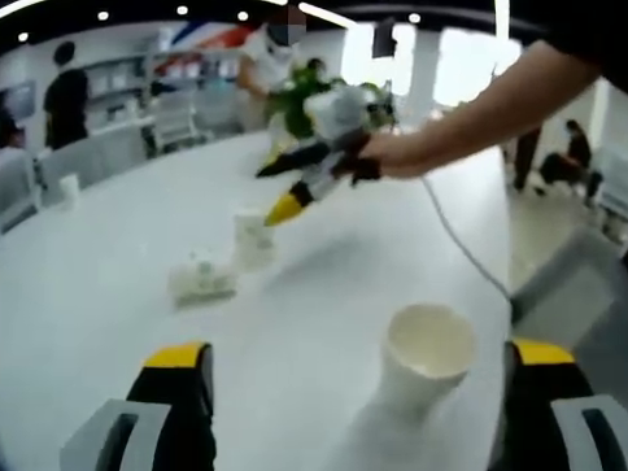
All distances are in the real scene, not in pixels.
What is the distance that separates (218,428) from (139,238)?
0.414 m

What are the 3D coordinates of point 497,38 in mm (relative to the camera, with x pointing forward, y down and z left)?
(3135, -3533, -3111)

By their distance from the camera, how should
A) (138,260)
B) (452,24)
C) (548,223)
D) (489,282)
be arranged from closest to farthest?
(489,282), (138,260), (548,223), (452,24)

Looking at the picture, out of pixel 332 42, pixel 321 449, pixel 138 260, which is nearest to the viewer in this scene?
pixel 321 449

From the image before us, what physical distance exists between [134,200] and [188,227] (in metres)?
0.277

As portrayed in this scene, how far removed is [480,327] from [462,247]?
205 millimetres

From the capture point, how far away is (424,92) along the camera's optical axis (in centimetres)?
445.1

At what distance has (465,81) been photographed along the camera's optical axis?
3.897m

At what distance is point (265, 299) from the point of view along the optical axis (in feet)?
1.186

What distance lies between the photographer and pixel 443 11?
9.951ft

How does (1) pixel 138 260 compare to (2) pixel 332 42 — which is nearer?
(1) pixel 138 260

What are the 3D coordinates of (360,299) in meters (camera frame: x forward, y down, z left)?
(0.364, 0.086, -0.061)

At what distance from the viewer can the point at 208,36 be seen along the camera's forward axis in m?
3.959

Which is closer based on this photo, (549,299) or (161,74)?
(549,299)

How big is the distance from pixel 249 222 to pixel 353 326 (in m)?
0.199

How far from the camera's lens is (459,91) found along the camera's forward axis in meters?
4.042

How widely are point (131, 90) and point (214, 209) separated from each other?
4.617 meters

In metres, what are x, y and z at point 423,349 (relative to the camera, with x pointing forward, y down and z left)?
(0.184, 0.087, -0.080)

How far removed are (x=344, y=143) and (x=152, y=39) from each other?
5.210m

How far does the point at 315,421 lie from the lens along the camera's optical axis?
21.9 cm

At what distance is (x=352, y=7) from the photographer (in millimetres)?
3750

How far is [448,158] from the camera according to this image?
0.301m

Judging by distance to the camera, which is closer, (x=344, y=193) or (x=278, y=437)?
(x=278, y=437)
